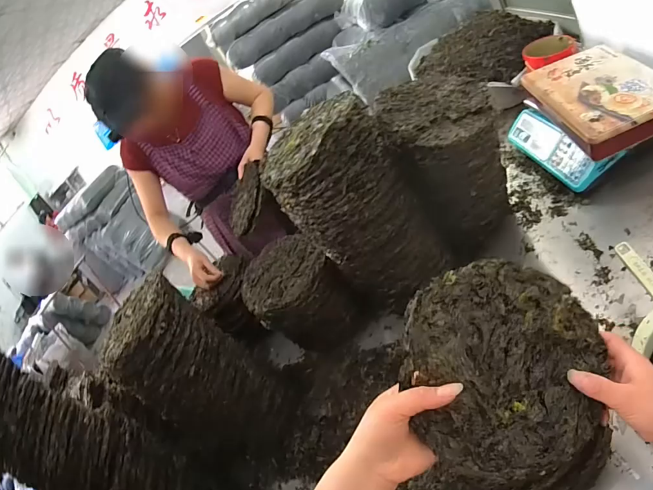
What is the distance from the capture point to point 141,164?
1.09 metres

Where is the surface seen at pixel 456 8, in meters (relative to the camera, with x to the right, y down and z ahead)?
(0.530, -1.096, 1.531)

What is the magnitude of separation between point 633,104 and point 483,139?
36.7 centimetres

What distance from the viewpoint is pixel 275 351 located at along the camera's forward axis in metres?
0.95

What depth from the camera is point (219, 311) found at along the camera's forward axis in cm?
95.3

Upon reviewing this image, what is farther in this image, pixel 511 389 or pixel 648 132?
pixel 648 132

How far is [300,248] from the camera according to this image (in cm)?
84.6

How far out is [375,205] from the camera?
61.9 cm

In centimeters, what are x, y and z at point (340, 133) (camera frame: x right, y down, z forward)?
(1.5, -15.5, 54.7)

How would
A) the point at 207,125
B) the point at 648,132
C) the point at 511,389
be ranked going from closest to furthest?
the point at 511,389 < the point at 648,132 < the point at 207,125

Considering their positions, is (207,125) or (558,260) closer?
(558,260)

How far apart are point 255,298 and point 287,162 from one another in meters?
0.33

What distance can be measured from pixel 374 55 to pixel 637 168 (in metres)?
1.30

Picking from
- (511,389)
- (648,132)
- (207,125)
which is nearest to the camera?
(511,389)

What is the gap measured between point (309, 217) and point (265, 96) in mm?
721

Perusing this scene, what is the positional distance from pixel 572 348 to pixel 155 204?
115.3 cm

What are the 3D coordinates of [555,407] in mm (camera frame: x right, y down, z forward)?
(183, 145, 278)

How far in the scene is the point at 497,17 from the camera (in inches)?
45.31

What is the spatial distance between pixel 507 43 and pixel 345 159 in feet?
3.07

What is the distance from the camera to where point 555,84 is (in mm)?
781

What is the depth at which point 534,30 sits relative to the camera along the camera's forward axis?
1097 millimetres

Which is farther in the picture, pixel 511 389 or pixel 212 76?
pixel 212 76

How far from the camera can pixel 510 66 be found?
1.08 meters
